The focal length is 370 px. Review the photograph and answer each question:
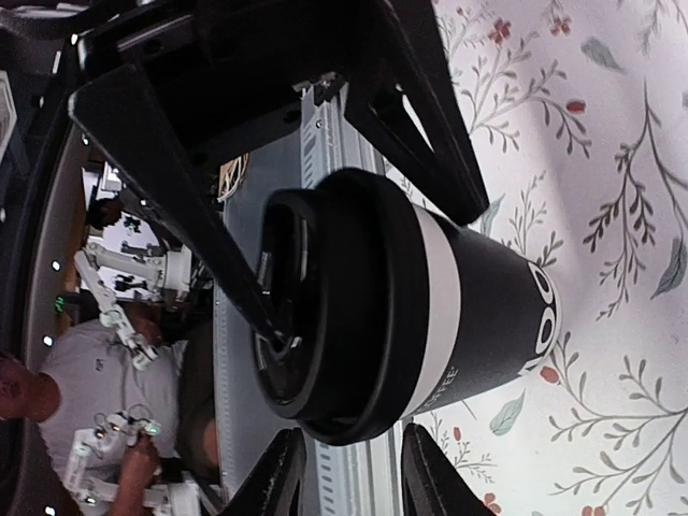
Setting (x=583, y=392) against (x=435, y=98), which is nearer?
(x=435, y=98)

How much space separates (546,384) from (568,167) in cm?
10.6

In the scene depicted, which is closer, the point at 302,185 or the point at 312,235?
the point at 312,235

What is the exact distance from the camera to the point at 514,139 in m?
0.18

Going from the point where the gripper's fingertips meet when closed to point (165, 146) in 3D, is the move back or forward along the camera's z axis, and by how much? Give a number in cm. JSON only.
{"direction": "back", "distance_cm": 1.8}

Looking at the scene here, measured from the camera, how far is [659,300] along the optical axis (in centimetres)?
11.0

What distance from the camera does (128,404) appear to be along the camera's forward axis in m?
0.87

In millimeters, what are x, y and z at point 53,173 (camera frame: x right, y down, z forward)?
(-3421, -961, 3269)

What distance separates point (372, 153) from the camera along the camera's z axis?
0.30 m

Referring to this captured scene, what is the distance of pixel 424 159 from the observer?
4.74 inches

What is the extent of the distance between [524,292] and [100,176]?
11.461ft

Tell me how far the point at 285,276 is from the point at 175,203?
0.121 feet

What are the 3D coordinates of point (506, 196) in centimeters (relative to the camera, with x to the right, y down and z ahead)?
(8.7, -3.2, 18.4)

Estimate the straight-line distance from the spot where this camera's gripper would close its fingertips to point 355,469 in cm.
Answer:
20.9

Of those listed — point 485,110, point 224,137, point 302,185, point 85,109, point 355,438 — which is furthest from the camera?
point 302,185

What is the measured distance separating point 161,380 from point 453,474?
108.9 centimetres

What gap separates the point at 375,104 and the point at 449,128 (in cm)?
4.3

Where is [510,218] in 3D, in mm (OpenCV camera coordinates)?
(87, -20, 181)

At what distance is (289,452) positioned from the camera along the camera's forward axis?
3.14 inches

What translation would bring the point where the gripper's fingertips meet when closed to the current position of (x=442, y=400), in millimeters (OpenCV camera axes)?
(29, -7, 12)

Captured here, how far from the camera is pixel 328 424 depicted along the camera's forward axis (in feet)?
0.32

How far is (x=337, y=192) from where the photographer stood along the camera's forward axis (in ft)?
0.32

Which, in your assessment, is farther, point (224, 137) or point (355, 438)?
point (224, 137)

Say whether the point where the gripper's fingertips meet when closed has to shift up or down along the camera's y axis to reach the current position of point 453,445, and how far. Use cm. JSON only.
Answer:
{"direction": "down", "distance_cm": 6.0}

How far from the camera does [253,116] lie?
125 millimetres

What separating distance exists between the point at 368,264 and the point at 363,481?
244 mm

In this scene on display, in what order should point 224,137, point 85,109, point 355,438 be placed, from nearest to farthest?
point 85,109 < point 355,438 < point 224,137
